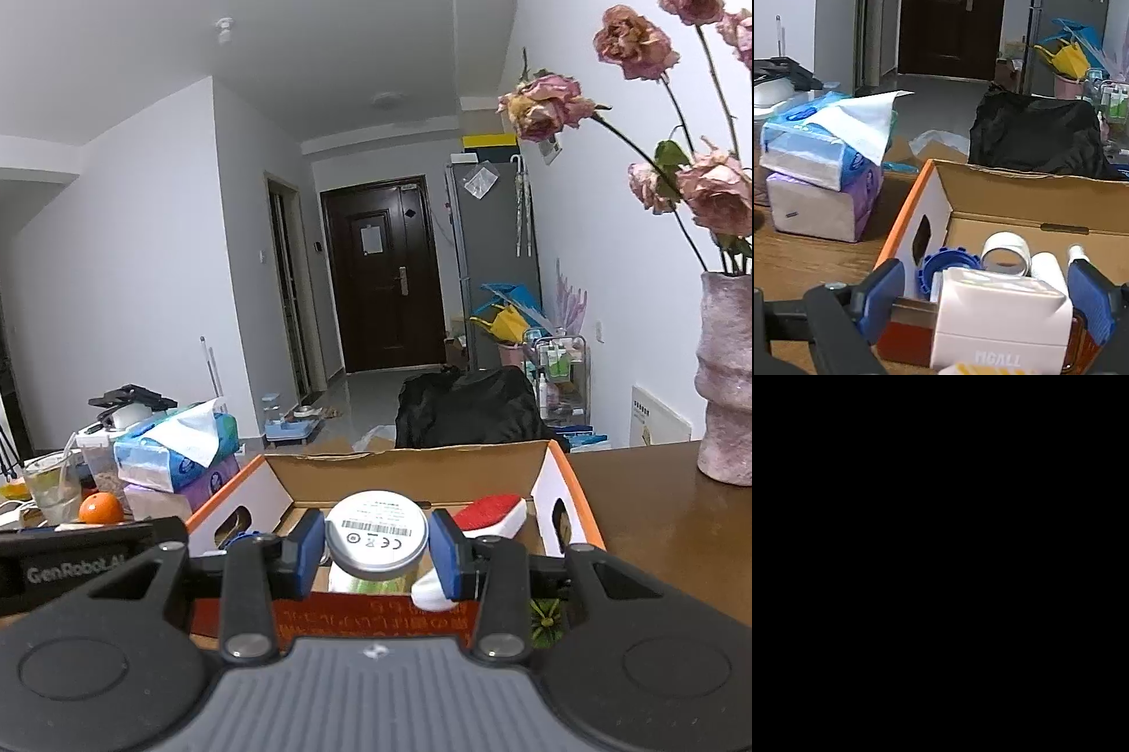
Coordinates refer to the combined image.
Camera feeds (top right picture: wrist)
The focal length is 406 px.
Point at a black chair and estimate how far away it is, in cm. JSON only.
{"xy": [1039, 137], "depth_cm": 152.7}
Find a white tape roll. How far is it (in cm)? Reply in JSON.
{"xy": [1006, 253], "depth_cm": 36.6}
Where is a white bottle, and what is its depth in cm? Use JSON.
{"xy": [1047, 267], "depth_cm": 35.4}
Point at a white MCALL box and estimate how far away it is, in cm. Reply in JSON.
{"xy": [1001, 321], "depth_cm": 10.8}
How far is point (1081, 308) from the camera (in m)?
0.12
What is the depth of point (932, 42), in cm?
454.9
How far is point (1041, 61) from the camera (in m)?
2.85
